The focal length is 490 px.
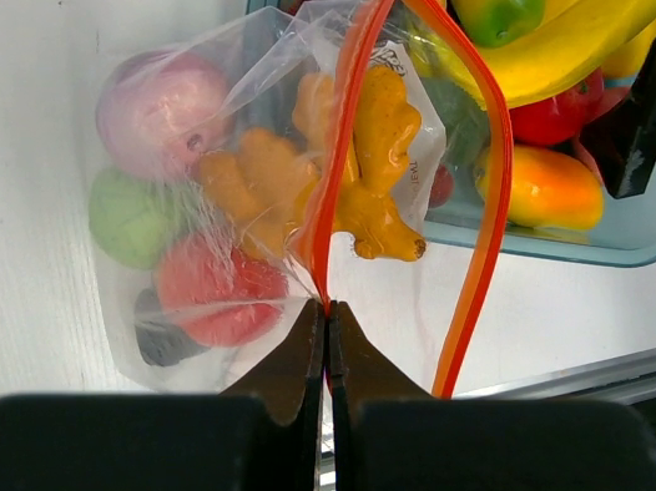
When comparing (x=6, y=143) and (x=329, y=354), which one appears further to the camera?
(x=6, y=143)

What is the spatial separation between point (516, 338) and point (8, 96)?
0.445 m

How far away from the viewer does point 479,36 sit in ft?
0.969

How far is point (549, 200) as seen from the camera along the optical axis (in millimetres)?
369

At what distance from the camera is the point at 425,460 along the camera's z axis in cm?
3.0

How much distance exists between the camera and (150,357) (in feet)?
1.146

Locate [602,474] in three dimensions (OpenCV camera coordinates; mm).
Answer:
(17, 14, 30)

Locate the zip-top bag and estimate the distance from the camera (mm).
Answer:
(187, 234), 294 mm

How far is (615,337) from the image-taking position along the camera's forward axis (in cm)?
46.7

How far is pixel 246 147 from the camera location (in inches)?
10.10

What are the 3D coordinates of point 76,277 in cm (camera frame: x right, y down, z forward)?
(-18.0, 2.3, 35.0)

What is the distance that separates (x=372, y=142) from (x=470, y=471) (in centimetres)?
20.4

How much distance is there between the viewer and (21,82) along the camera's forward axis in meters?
0.328

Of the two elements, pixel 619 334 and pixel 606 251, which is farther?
pixel 619 334

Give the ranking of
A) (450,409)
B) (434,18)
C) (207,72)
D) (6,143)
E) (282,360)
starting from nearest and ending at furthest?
(450,409) → (282,360) → (434,18) → (207,72) → (6,143)

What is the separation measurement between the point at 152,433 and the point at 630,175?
339 mm

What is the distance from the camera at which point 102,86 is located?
340mm

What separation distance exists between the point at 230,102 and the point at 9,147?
0.574ft
